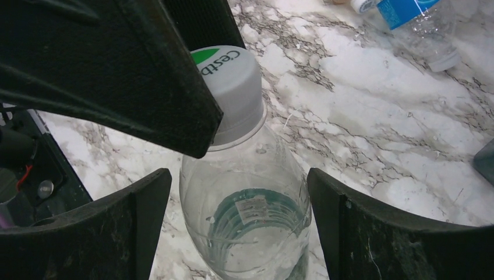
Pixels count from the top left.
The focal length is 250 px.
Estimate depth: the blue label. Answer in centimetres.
29.9

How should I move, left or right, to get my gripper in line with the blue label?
right

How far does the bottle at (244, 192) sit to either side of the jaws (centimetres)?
0.5 to the right

